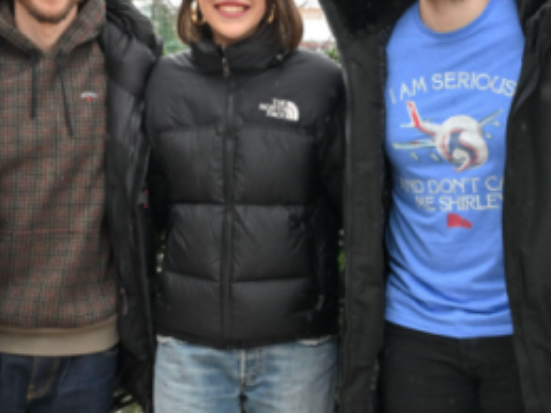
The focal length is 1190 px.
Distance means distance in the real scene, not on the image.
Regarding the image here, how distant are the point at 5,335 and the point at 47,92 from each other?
71cm

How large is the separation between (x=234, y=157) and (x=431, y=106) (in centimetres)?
57

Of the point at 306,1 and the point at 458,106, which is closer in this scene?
the point at 458,106

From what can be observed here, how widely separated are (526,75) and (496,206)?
358mm

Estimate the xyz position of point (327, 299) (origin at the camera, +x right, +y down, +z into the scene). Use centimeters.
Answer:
(15, 27, 350)

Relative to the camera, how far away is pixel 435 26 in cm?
336

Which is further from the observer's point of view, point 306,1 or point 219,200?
point 306,1

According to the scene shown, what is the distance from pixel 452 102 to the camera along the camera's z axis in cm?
327

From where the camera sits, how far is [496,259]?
10.5 ft

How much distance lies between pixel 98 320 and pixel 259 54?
0.91 meters

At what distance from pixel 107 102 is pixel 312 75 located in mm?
602

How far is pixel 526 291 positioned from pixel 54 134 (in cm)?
142

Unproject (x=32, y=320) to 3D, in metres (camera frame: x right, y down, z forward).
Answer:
(-0.69, 0.33, 3.51)

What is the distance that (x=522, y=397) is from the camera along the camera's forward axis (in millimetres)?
3166

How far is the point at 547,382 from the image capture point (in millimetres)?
3098

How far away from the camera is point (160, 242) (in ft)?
13.3

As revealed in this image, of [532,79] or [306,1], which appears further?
[306,1]

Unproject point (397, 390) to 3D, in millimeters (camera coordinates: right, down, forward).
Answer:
(342, 519, 3334)

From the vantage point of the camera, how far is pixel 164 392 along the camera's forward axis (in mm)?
3462

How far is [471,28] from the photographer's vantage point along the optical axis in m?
3.33

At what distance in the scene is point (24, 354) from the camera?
354cm
